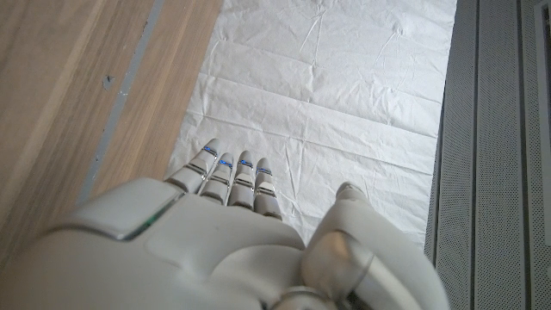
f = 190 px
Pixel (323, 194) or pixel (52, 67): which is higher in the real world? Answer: It's pixel (323, 194).
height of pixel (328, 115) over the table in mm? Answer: It's 399 mm up.
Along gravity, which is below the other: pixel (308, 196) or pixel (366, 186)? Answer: Pixel (308, 196) is lower.
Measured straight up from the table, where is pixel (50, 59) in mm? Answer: Its height is 0 mm.
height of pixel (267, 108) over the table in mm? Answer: Its height is 211 mm.
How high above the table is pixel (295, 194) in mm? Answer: It's 350 mm up.
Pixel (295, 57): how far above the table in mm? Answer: Its height is 254 mm.
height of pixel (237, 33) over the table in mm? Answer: It's 66 mm up.
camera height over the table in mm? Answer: It's 161 mm up.
